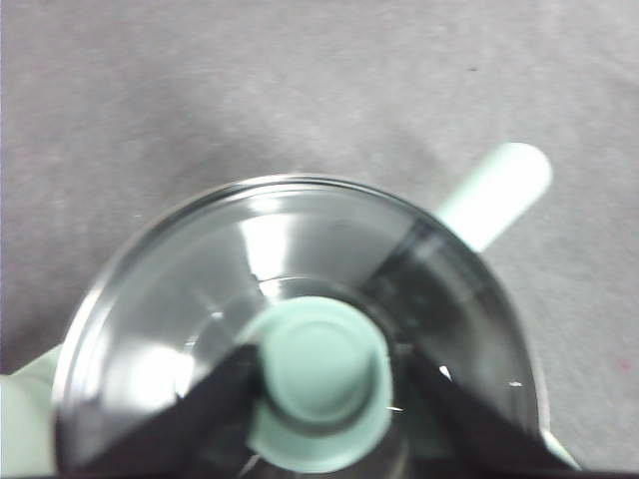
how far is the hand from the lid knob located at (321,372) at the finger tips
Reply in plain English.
The lid knob located at (321,372) sits 1.4 cm from the gripper's fingertips.
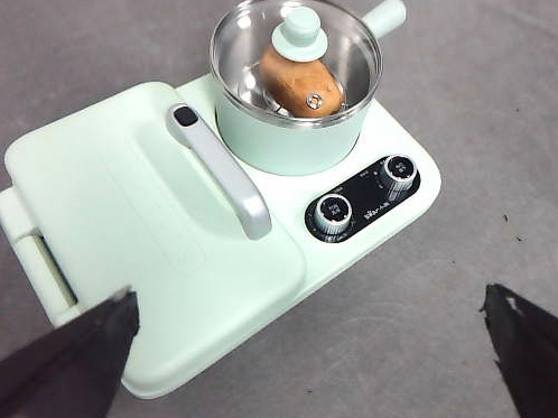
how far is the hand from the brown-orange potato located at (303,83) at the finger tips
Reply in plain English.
The brown-orange potato located at (303,83) sits 35.0 cm from the gripper's fingertips.
